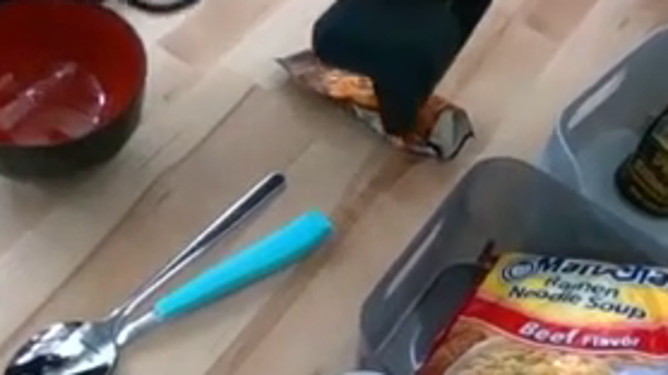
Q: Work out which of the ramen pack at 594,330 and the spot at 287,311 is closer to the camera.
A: ramen pack at 594,330
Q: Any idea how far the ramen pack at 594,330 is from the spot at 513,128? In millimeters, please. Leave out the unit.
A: 203
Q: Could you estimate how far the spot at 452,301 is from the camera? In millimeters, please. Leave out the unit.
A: 426
